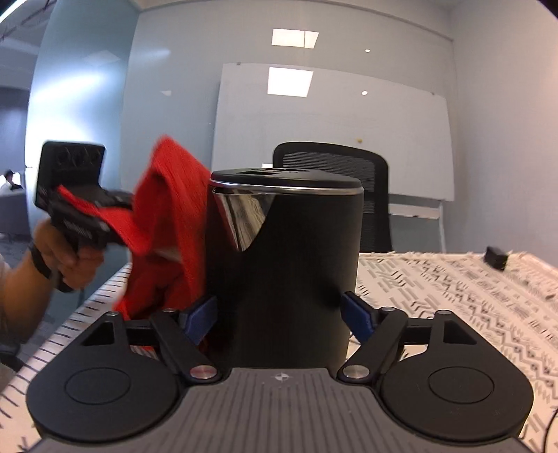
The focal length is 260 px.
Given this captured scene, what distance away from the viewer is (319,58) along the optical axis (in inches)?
63.23

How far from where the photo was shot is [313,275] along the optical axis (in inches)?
4.20

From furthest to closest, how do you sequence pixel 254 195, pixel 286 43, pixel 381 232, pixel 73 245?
pixel 286 43, pixel 381 232, pixel 73 245, pixel 254 195

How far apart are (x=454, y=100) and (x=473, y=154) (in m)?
0.515

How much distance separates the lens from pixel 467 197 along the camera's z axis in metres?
1.763

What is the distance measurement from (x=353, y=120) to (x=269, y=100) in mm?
599

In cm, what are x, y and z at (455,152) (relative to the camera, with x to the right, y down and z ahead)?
(145.1, -74.4, 174.7)

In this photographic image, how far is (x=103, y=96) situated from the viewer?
1.568 metres

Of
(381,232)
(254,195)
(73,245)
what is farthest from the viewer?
(381,232)

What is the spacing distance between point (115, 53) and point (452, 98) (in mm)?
2967

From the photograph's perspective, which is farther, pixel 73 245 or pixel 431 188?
pixel 431 188

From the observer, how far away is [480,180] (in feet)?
5.192

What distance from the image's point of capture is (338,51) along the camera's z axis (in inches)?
62.65

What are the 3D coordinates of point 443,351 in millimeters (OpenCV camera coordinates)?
(47, 33, 61)

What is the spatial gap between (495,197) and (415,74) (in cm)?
117.0

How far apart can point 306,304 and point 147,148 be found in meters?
2.083

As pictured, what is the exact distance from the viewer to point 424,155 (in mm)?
1681

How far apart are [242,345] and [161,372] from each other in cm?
6.2

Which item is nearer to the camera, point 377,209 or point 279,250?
point 279,250

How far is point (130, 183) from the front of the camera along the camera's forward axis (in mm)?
1798

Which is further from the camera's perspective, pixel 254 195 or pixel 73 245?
pixel 73 245

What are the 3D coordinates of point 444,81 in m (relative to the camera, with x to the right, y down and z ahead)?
(1.394, -1.382, 1.614)

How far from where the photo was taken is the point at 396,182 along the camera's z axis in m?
1.712
